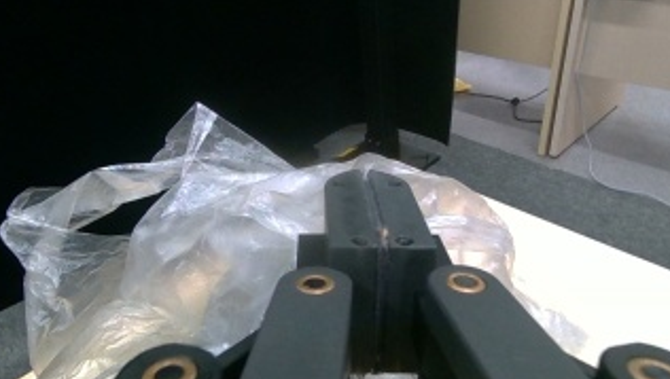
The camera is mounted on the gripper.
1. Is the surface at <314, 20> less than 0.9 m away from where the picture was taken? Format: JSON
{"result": false}
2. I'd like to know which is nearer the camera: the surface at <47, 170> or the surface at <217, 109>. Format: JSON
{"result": "surface at <47, 170>"}
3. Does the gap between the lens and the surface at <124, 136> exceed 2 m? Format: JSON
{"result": false}
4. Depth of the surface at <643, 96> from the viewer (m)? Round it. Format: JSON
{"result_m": 2.0}
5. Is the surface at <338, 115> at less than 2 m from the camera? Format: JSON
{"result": true}
